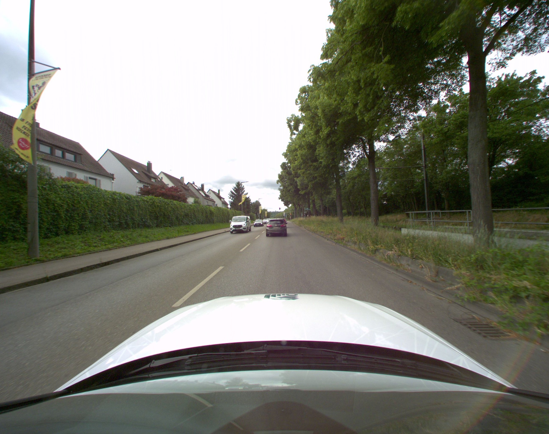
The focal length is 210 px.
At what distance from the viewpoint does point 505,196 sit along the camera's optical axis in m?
19.3

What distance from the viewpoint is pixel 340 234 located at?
1239 cm

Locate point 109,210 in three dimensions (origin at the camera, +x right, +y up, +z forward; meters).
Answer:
(-11.66, 0.35, 14.18)

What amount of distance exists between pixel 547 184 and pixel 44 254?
108 feet

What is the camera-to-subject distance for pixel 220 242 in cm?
1448

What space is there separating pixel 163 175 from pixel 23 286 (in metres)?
48.4

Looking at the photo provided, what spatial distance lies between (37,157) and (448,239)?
1462cm

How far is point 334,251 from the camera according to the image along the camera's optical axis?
9063 mm

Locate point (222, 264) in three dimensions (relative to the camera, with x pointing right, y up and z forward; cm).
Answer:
(-185, -161, 684)

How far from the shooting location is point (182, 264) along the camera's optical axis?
7.15 m

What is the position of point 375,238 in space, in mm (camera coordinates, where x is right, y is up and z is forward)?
(3786, -872, 7996)

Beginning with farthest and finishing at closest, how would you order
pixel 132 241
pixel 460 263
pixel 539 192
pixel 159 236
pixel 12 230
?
pixel 539 192 > pixel 159 236 > pixel 132 241 > pixel 12 230 > pixel 460 263

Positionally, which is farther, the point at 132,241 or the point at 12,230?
the point at 132,241

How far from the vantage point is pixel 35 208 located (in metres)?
8.09

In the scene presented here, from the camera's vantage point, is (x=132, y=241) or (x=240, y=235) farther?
(x=240, y=235)

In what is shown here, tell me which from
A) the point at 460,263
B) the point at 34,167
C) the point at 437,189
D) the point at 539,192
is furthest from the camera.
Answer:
the point at 437,189

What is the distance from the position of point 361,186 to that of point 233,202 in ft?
157

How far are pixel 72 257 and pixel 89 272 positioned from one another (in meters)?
3.80

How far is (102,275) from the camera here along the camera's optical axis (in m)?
6.36

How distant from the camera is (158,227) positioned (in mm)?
19764

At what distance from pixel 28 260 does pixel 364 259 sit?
12.6 meters

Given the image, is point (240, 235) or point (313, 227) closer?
point (240, 235)

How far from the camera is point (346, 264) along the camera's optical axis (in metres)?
6.58
